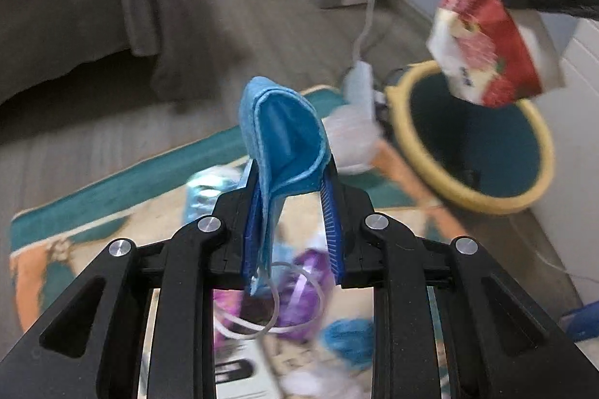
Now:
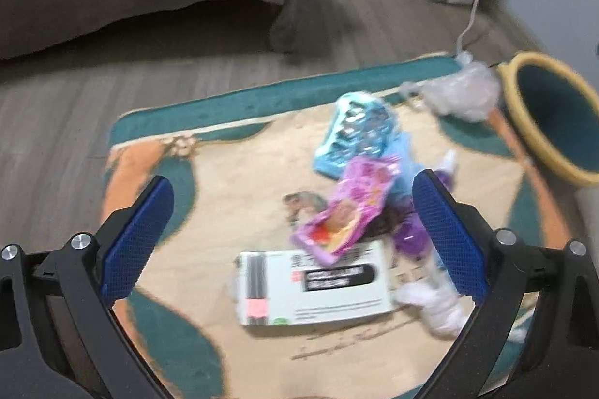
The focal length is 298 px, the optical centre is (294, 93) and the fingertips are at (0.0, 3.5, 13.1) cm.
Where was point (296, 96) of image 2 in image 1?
[153, 181]
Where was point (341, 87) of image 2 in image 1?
[196, 161]
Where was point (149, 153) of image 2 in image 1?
[37, 259]
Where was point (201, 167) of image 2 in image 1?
[80, 270]
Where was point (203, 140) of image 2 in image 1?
[76, 242]
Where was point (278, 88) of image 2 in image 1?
[131, 174]
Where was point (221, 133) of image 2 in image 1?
[89, 233]
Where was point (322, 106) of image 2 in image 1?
[178, 188]
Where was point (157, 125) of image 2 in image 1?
[39, 229]
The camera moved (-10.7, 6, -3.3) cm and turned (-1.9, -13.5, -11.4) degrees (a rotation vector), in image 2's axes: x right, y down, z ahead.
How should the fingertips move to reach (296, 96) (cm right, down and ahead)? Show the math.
Match in image 1: (153, 181)
Lens distortion: too large to triangulate
Estimated depth ≈ 36.8 cm
Right of the camera = (x − centre x) × depth / focal length = (296 − 294) × 36.8 / 298 = 0.2 cm
Down from the camera = (y − centre y) × depth / focal length = (96 − 93) × 36.8 / 298 = 0.4 cm
From the fingertips = (right, down, depth) − fingertips = (0.2, 0.4, 36.8) − (0.0, 3.5, 13.1) = (0.2, -3.1, 23.7) cm
Between the fingers? no
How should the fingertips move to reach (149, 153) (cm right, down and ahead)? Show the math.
Match in image 1: (37, 259)
Lens distortion: too large to triangulate
Estimated depth ≈ 31.5 cm
Right of the camera ≈ -17.0 cm
Down from the camera ≈ 7.0 cm
From the fingertips = (right, down, depth) − fingertips = (-17.0, 7.0, 31.5) − (0.0, 3.5, 13.1) = (-17.0, 3.5, 18.4) cm
Between the fingers? no
